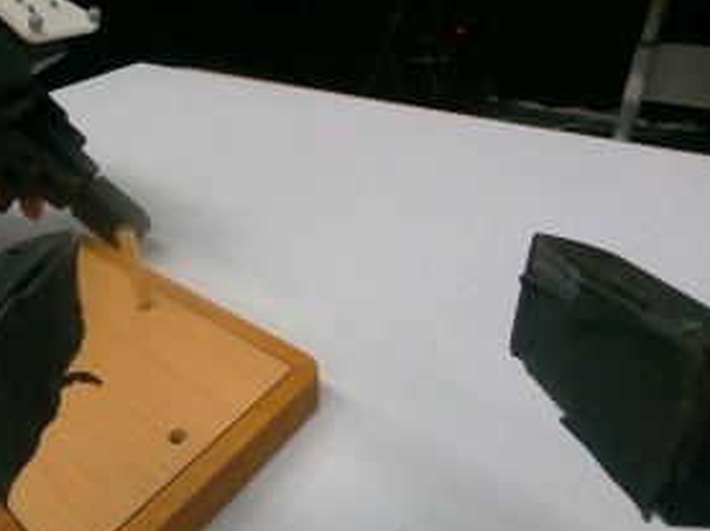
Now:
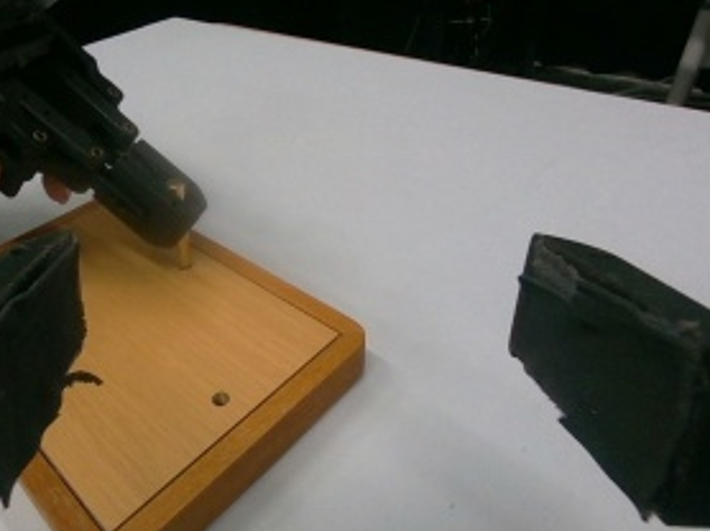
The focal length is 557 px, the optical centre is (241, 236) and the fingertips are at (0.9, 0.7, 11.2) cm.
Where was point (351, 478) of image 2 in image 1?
[308, 511]
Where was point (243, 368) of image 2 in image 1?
[200, 405]
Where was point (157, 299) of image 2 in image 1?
[115, 340]
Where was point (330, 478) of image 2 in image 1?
[287, 512]
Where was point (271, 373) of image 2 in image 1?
[227, 409]
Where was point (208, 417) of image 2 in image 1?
[164, 455]
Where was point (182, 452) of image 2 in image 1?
[138, 491]
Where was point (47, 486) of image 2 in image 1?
out of view
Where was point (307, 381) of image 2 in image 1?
[262, 415]
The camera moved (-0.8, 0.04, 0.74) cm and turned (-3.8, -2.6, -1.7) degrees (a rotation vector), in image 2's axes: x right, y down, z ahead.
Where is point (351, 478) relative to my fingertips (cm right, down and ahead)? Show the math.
Same point in image 1: (308, 511)
Lens distortion: small
Without the rotation = (308, 511) rotated by (3.8, 2.6, 1.7) degrees = (324, 470)
Shift in x = 324 - 351 = -27 px
Pixels from centre = 324 - 241 = 83 px
Depth = (focal length × move right - pixels from centre × move ahead) / shift = (557 × (-0.8) - 83 × 0.74) / (-27) = (-445.6 - 61.42) / (-27) = -507.02 / (-27) = 18.8 cm
Right of the camera = (x - centre x) × depth / focal length = (351 - 241) × 18.8 / 557 = 3.7 cm
Down from the camera = (y - centre y) × depth / focal length = (478 - 236) × 18.8 / 557 = 8.2 cm
From the fingertips = (right, down, depth) - fingertips = (3.7, 8.2, 18.8) - (0.9, 0.7, 11.2) = (2.8, 7.5, 7.6) cm
Between the fingers? no
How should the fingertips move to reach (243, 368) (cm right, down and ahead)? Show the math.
Same point in image 1: (200, 405)
Lens distortion: small
Without the rotation = (200, 405) rotated by (3.8, 2.6, 1.7) degrees = (221, 364)
Shift in x = 221 - 243 = -22 px
Pixels from centre = 221 - 241 = -20 px
Depth = (focal length × move right - pixels from centre × move ahead) / shift = (557 × (-0.8) - (-20) × 0.74) / (-22) = (-445.6 - (-14.8)) / (-22) = -430.8 / (-22) = 19.6 cm
Right of the camera = (x - centre x) × depth / focal length = (243 - 241) × 19.6 / 557 = 0.1 cm
Down from the camera = (y - centre y) × depth / focal length = (368 - 236) × 19.6 / 557 = 4.6 cm
From the fingertips = (right, down, depth) - fingertips = (0.1, 4.6, 19.6) - (0.9, 0.7, 11.2) = (-0.8, 3.9, 8.4) cm
Between the fingers? no
